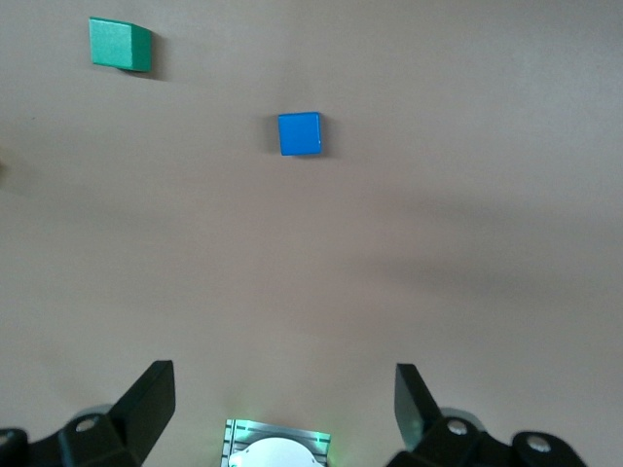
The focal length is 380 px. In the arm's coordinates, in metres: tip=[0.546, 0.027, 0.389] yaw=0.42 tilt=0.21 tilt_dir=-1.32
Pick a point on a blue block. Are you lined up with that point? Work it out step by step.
Blue block: at (300, 133)
Spot straight below the gripper: (313, 189)
Error right in the image ≈ -0.013 m
Error up in the image ≈ 0.079 m
Image right, in the arm's axes = (cos(yaw), sin(yaw)) = (cos(0.42), sin(0.42)) = (0.913, 0.408)
Image up, in the arm's axes = (-sin(yaw), cos(yaw)) = (-0.408, 0.913)
Move = error right × image right + error up × image up = -0.013 × (0.913, 0.408) + 0.079 × (-0.408, 0.913) = (-0.044, 0.067) m
Goal = tip + move = (0.546, 0.027) + (-0.044, 0.067) = (0.502, 0.094) m
Distance to move = √((-0.044)² + 0.067²) = 0.080 m
Lined up (within 0.02 m)? 0.080 ≥ 0.02, so no
